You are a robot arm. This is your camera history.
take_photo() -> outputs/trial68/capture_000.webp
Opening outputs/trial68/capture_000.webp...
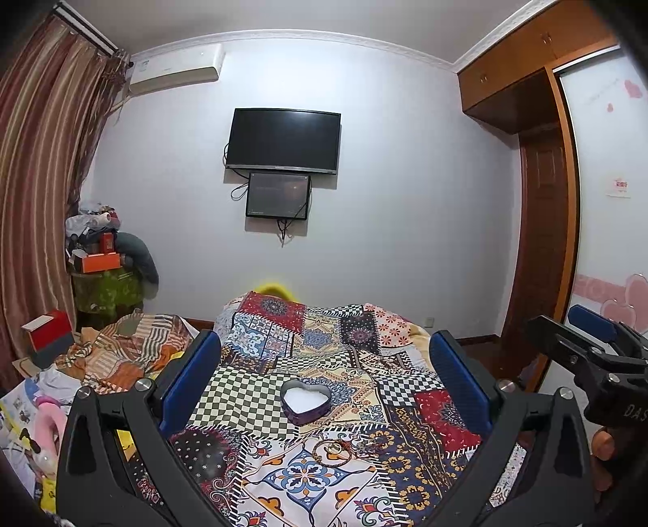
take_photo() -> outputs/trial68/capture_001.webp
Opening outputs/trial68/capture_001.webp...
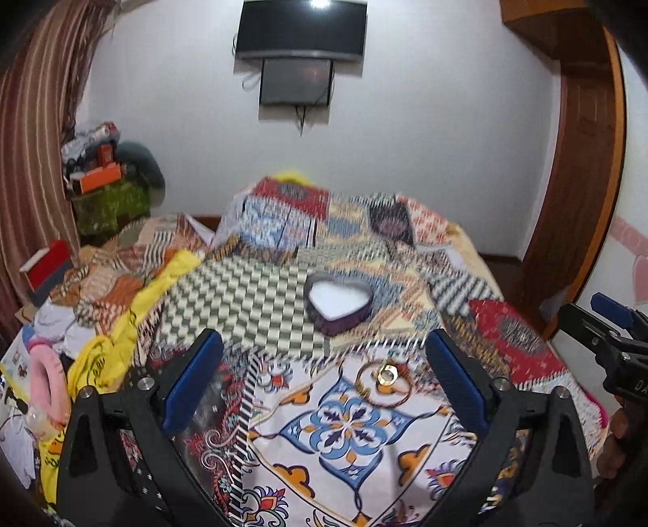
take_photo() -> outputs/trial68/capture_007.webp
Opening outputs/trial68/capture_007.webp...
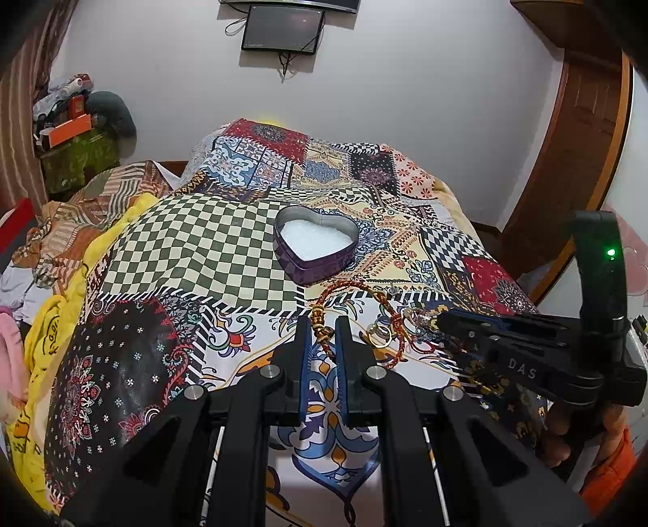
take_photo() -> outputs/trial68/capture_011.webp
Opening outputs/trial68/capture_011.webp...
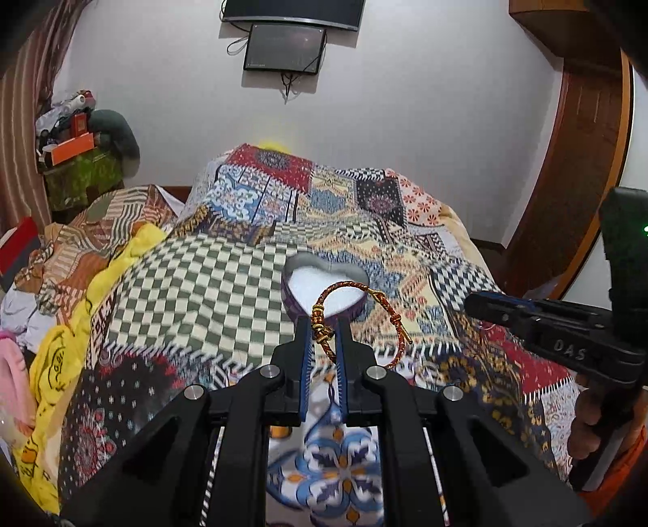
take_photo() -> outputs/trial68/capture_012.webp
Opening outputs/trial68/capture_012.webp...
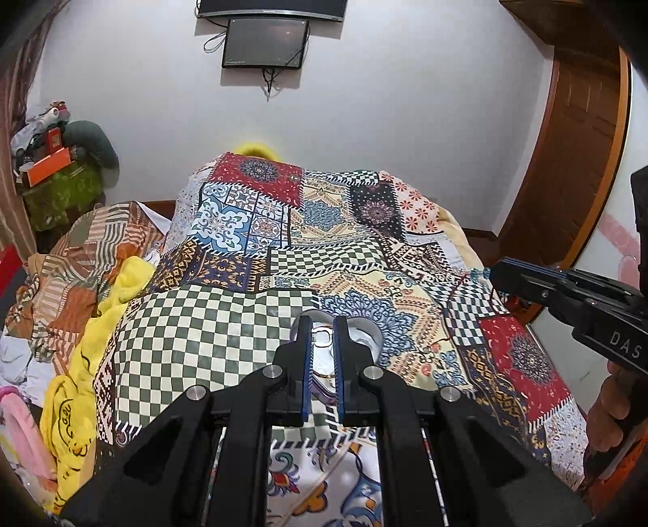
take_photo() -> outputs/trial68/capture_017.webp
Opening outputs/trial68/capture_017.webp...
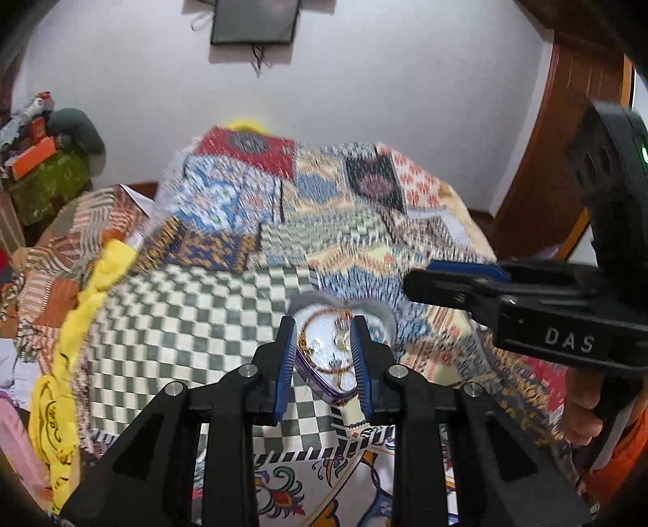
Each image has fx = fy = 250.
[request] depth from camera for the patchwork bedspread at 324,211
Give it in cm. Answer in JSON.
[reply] {"result_cm": 47}
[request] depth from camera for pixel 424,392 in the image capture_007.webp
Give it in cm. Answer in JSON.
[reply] {"result_cm": 7}
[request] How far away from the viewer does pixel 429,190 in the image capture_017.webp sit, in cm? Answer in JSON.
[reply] {"result_cm": 62}
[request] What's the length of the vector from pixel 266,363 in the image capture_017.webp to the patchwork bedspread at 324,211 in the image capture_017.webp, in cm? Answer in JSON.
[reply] {"result_cm": 41}
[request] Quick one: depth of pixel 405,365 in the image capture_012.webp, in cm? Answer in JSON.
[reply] {"result_cm": 24}
